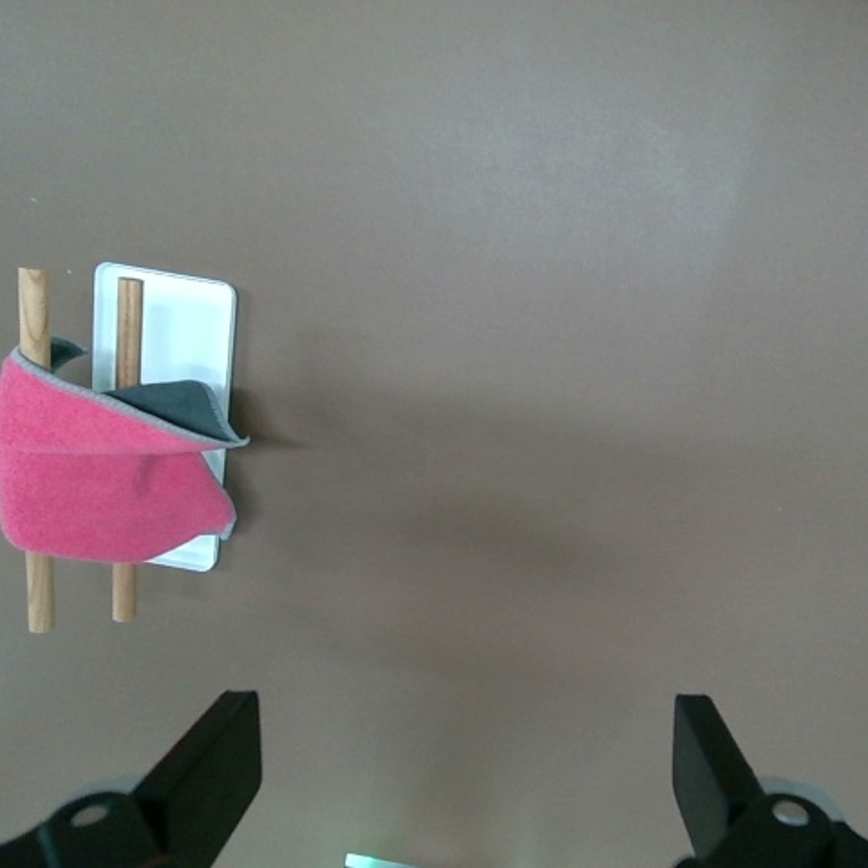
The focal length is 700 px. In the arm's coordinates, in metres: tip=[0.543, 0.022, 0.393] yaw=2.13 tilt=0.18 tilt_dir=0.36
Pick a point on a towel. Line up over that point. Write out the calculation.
Towel: pixel (102, 474)
Spot straight below the gripper: (519, 388)
Error right in the image: about -0.269 m
Error up in the image: about -0.031 m
Image right, in the arm's axes = (cos(yaw), sin(yaw)) = (cos(2.13), sin(2.13)) = (-0.531, 0.848)
Image up, in the arm's axes = (-sin(yaw), cos(yaw)) = (-0.848, -0.531)
Move = error right * image right + error up * image up = -0.269 * (-0.531, 0.848) + (-0.031) * (-0.848, -0.531) = (0.169, -0.212) m
Target = tip + move = (0.543, 0.022) + (0.169, -0.212) = (0.712, -0.190) m
Distance to move = sqrt(0.169^2 + (-0.212)^2) = 0.271 m
Lined up already (within 0.02 m)? 0.271 >= 0.02, so no
